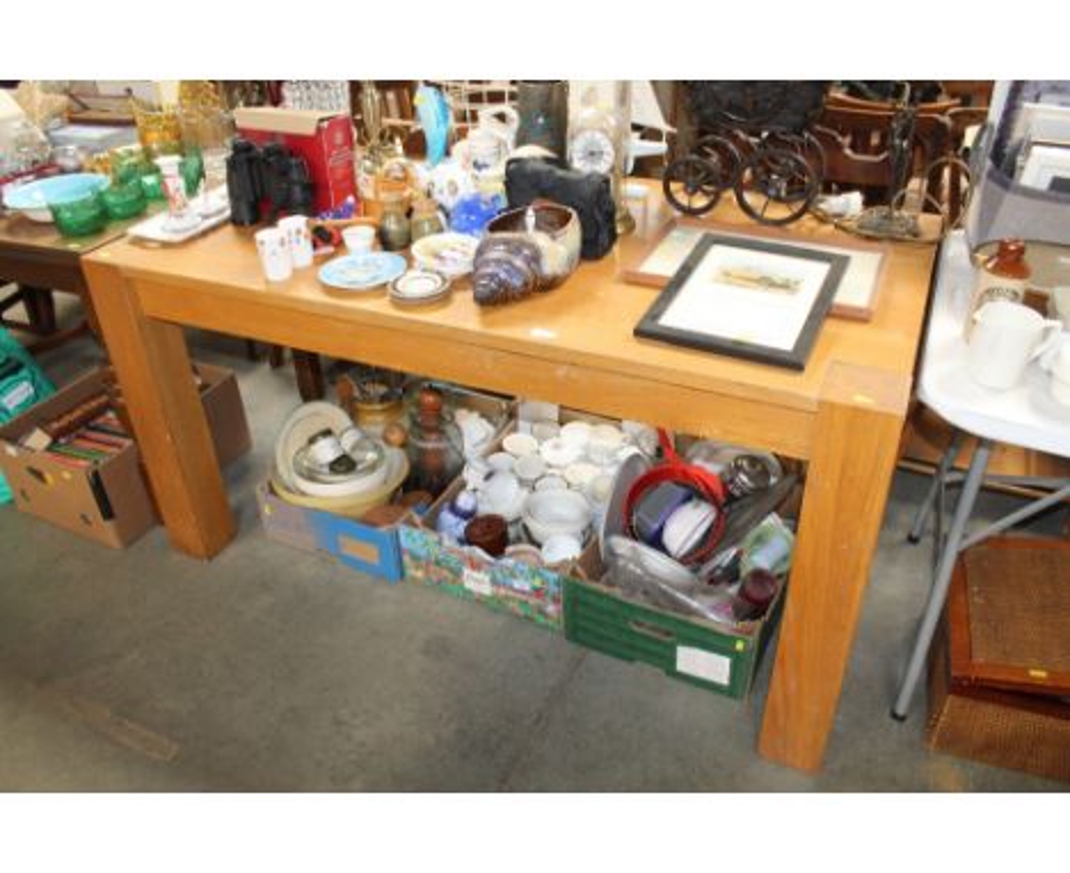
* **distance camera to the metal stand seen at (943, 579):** 263 centimeters
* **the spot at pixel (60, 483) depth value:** 335 centimeters
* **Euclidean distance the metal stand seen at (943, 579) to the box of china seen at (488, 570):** 102 centimeters
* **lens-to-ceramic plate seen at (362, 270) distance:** 275 centimeters
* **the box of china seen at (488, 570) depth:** 306 centimeters
